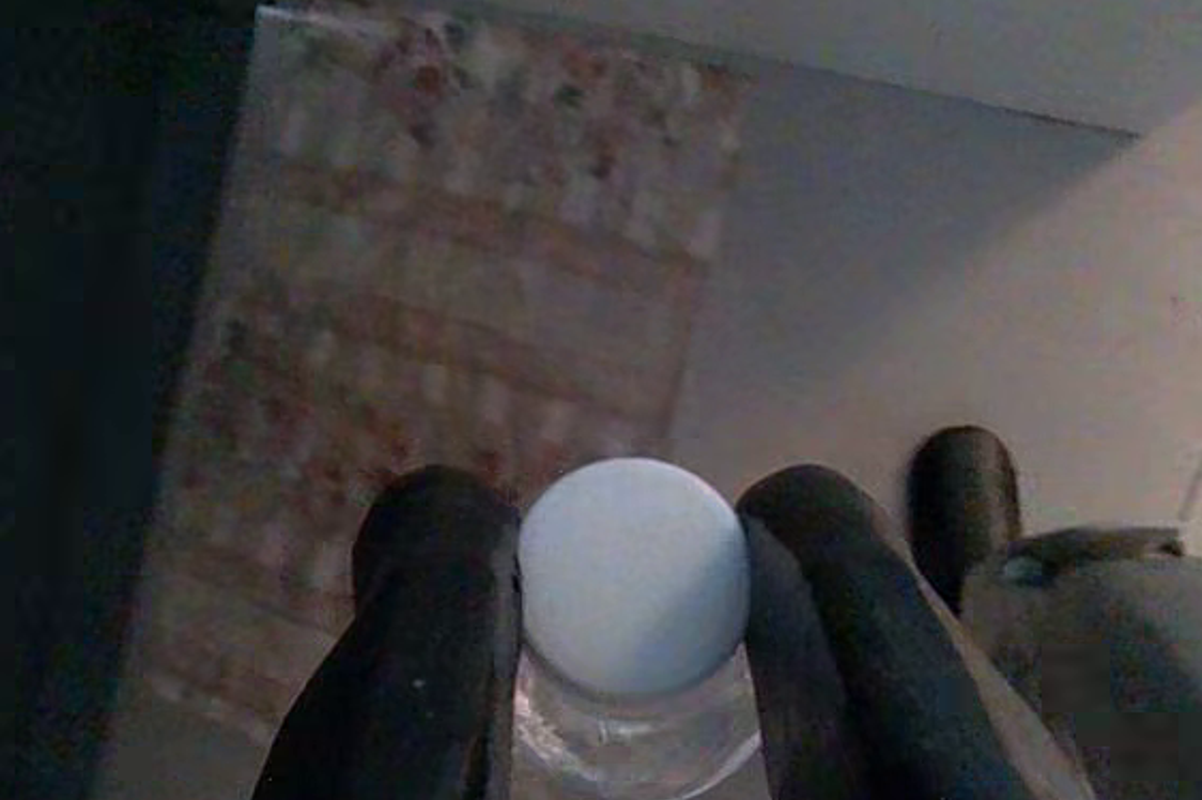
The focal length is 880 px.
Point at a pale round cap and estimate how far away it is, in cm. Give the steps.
Pixel: (632, 546)
Edges: (634, 458), (634, 694)
Apparent size = 694 − 458 = 236 px
Real size ≈ 2.5 cm
Distance = focal length × real size / apparent size = 880 × 2.5 / 236 = 9.3 cm
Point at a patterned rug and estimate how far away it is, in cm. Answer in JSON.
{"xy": [469, 236], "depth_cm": 71.0}
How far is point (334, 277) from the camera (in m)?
0.743
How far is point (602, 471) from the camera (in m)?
0.096
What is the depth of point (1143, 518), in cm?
60.1
